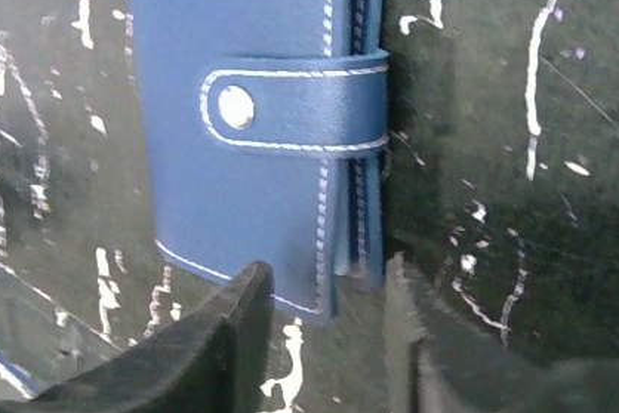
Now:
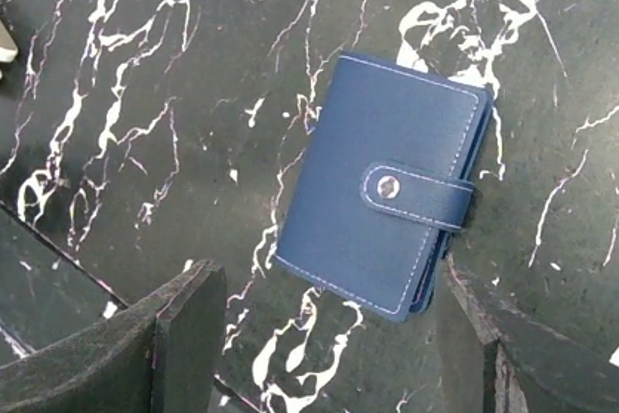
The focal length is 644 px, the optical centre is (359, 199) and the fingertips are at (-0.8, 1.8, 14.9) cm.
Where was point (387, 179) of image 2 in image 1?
[231, 93]
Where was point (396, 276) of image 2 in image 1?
[298, 252]
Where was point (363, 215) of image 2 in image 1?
[223, 162]
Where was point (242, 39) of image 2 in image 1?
out of view
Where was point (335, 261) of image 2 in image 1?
[218, 240]
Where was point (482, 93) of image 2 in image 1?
out of view
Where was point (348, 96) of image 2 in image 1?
out of view
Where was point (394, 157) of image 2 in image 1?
[232, 49]
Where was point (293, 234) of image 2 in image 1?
[159, 205]
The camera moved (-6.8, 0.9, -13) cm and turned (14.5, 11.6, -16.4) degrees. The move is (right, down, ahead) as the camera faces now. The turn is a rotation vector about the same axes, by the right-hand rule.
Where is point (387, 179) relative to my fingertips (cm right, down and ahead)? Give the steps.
Same point in image 1: (231, 93)
Lens distortion: small
With the camera's turn undone = (231, 93) rotated by (-14.5, -11.6, 16.4) degrees = (106, 202)
Shift in x = 106 - 387 = -281 px
Pixels from centre = 106 - 359 = -253 px
Depth = (focal length · move right - pixels from centre · move ahead) / shift = (644 · (-6.8) - (-253) · (-13)) / (-281) = (-4379.2 - 3289) / (-281) = -7668.2 / (-281) = 27.3 cm
Right of the camera = (x - centre x) · depth / focal length = (387 - 359) · 27.3 / 644 = 1.2 cm
Down from the camera = (y - centre y) · depth / focal length = (179 - 199) · 27.3 / 644 = -0.8 cm
Offset = (right, down, depth) - fingertips = (1.2, -0.8, 27.3) - (-0.8, 1.8, 14.9) = (2.0, -2.6, 12.4) cm
Is that point where the fingertips would close? no
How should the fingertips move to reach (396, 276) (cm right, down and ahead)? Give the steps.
Same point in image 1: (298, 252)
Lens distortion: small
With the camera's turn undone = (298, 252) rotated by (-14.5, -11.6, 16.4) degrees = (117, 386)
Shift in x = 117 - 396 = -279 px
Pixels from centre = 117 - 359 = -242 px
Depth = (focal length · move right - pixels from centre · move ahead) / shift = (644 · (-6.8) - (-242) · (-13)) / (-279) = (-4379.2 - 3146) / (-279) = -7525.2 / (-279) = 27.0 cm
Right of the camera = (x - centre x) · depth / focal length = (396 - 359) · 27.0 / 644 = 1.6 cm
Down from the camera = (y - centre y) · depth / focal length = (276 - 199) · 27.0 / 644 = 3.2 cm
Offset = (right, down, depth) - fingertips = (1.6, 3.2, 27.0) - (-0.8, 1.8, 14.9) = (2.4, 1.4, 12.1) cm
Is that point where the fingertips would close? no
